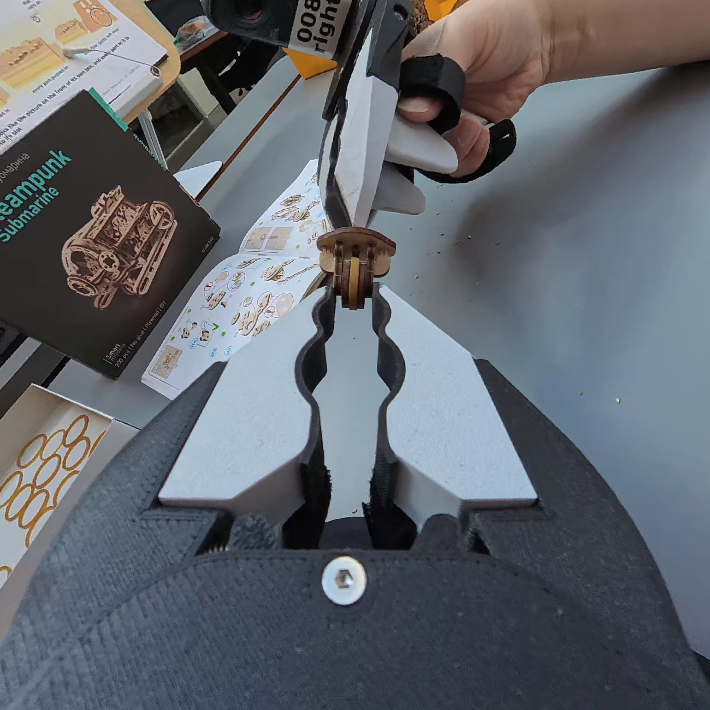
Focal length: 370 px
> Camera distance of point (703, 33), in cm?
19.7cm
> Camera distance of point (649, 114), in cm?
23.1cm
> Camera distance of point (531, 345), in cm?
18.9cm
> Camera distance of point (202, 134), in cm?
409.9cm
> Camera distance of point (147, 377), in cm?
32.8cm
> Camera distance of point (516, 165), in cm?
26.2cm
